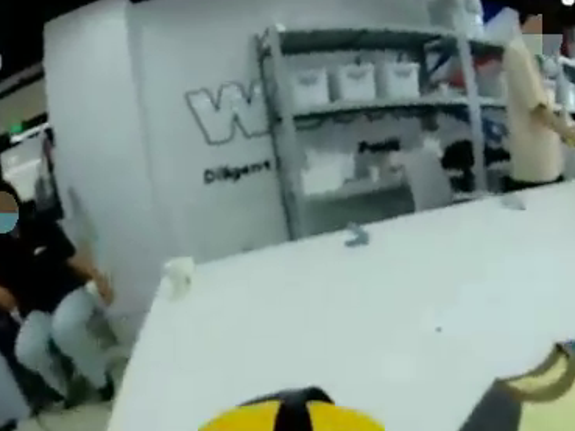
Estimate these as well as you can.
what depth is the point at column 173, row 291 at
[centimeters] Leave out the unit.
61.5

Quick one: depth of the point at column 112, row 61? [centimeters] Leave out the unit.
197.4

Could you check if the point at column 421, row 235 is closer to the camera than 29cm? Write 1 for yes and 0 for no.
0

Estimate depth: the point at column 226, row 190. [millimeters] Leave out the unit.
2352

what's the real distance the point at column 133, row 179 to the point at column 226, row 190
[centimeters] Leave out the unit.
68.3

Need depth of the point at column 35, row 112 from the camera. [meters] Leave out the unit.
2.433

